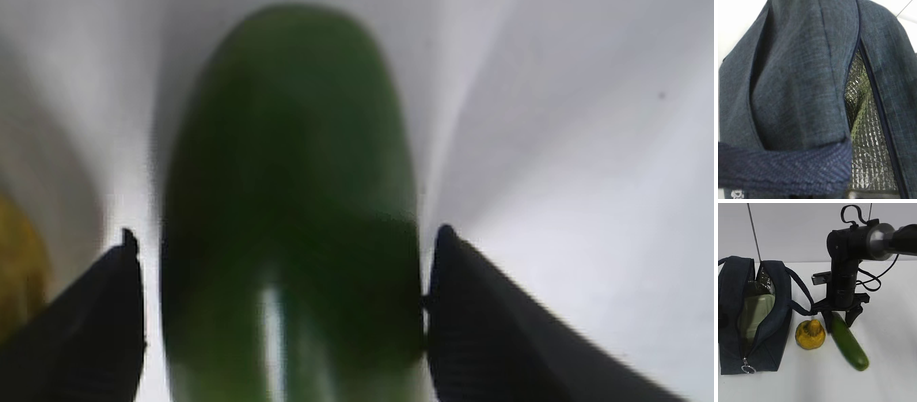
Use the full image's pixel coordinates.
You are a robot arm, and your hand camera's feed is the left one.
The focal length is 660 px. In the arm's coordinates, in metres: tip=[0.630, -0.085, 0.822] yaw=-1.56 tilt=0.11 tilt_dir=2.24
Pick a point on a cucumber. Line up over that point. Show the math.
Cucumber: pixel (289, 185)
Spot straight below the gripper: (284, 288)
Gap right in the image ≈ 0.000 m
Gap up in the image ≈ 0.023 m
Image right, in the arm's axes = (cos(yaw), sin(yaw)) = (cos(-1.56), sin(-1.56)) = (0.011, -1.000)
Image up, in the arm's axes = (-sin(yaw), cos(yaw)) = (1.000, 0.011)
Move = gap right × image right + gap up × image up = 0.000 × (0.011, -1.000) + 0.023 × (1.000, 0.011) = (0.023, 0.000) m
Target = tip + move = (0.630, -0.085) + (0.023, 0.000) = (0.653, -0.085) m
Distance to move = √(0.023² + 0.000²) = 0.023 m
Already lined up (within 0.02 m)? 0.023 ≥ 0.02, so no
